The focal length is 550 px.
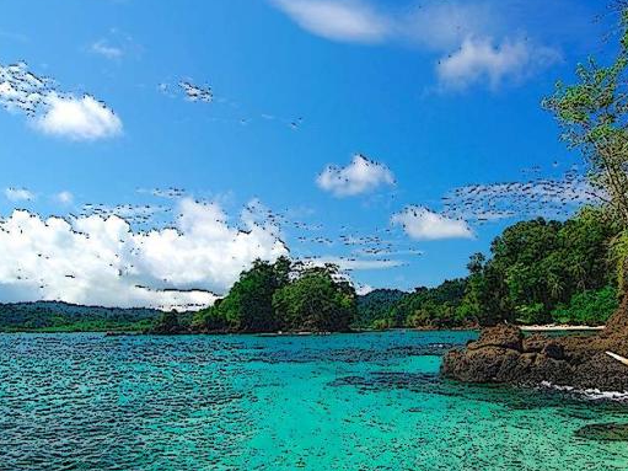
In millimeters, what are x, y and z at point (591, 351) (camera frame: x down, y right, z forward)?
(5138, 12350, 23349)

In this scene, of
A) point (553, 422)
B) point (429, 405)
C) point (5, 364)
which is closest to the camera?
point (553, 422)

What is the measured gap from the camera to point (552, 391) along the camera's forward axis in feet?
64.2

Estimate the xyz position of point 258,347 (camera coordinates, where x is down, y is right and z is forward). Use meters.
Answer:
(12.70, -6.09, 62.83)

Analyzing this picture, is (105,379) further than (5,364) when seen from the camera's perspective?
No

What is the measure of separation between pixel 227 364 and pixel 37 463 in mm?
27856

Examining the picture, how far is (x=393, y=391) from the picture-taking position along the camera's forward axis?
73.7ft

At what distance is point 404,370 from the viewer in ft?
103

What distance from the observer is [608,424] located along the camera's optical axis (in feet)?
43.5

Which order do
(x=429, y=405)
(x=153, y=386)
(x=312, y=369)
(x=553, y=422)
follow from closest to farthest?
(x=553, y=422) → (x=429, y=405) → (x=153, y=386) → (x=312, y=369)

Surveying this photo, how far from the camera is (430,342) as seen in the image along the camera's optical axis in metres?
63.1

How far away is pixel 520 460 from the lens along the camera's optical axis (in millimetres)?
10836

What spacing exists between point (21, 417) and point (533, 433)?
53.9 feet

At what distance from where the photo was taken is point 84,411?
67.0ft

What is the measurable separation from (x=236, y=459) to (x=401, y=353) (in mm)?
35785

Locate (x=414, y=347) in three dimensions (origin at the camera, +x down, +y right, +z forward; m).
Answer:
(11.32, 10.26, 54.67)

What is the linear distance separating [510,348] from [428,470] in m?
15.0

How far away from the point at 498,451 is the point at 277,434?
19.8 feet

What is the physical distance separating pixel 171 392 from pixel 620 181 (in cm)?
2580

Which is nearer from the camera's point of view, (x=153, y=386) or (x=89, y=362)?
(x=153, y=386)

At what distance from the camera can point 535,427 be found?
13.8 meters

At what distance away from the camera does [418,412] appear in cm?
1705

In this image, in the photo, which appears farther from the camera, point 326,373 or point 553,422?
point 326,373
